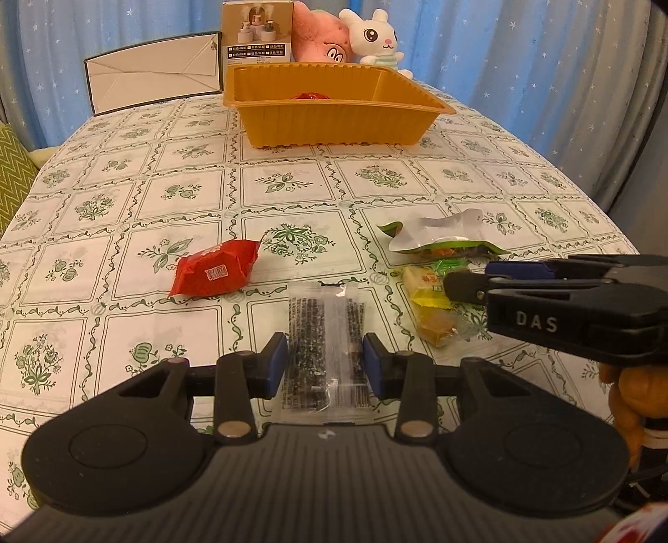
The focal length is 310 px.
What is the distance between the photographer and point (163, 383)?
8.0 cm

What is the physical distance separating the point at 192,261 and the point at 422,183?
243 mm

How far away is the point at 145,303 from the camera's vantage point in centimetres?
18.4

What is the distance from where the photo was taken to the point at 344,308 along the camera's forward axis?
0.16 m

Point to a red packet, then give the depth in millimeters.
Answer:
[215,269], 180 millimeters

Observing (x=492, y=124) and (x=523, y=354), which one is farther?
(x=492, y=124)

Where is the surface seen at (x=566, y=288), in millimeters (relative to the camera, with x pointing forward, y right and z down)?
(108, 107, 11)

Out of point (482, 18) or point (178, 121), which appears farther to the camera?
point (482, 18)

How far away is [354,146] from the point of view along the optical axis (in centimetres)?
35.9

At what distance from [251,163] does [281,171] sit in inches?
1.48

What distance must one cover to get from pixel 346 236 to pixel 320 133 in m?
0.15

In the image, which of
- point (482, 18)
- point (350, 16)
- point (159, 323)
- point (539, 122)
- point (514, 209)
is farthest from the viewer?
point (539, 122)

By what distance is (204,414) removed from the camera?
0.14 metres

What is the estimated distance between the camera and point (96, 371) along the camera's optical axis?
0.473 feet

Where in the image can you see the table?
(125, 233)

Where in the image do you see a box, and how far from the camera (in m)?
(256,29), 0.447 m

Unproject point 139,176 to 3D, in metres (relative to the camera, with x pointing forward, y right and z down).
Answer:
(0.289, -0.206, -0.097)

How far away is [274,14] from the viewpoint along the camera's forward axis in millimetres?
431

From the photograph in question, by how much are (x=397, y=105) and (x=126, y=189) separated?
30.3 cm

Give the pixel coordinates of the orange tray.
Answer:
[334, 112]

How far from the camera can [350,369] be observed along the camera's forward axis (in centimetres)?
13.6
